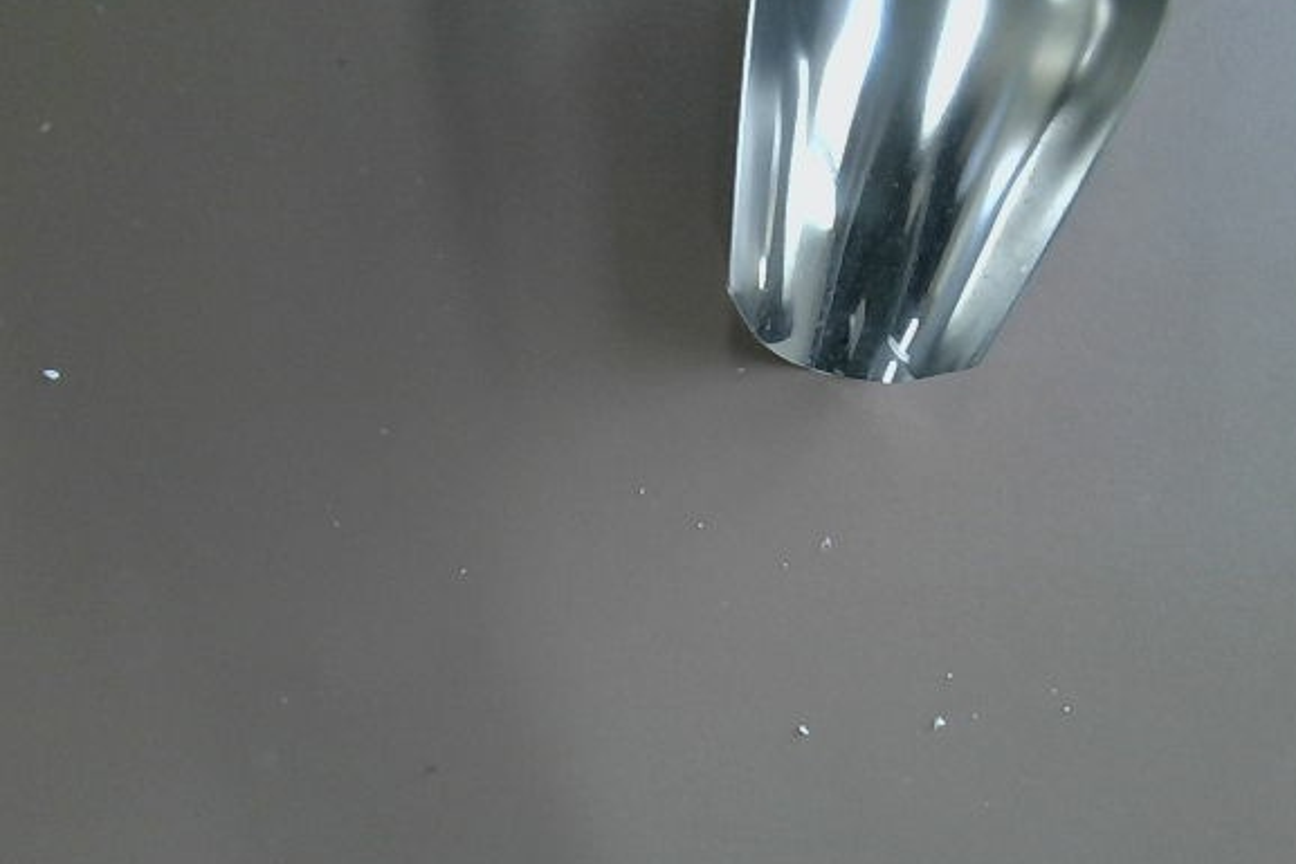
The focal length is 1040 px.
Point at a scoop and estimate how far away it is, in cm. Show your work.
Pixel: (944, 140)
Endpoints: (737, 143), (1092, 164)
Size in the image = √((1092 - 737)² + (164 - 143)²) = 356 px
Real size ≈ 8.8 cm
Depth = focal length × real size / size in the image = 1040 × 8.8 / 356 = 25.7 cm
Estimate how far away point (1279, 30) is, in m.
0.286
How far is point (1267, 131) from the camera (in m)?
0.289
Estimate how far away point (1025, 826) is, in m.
0.308
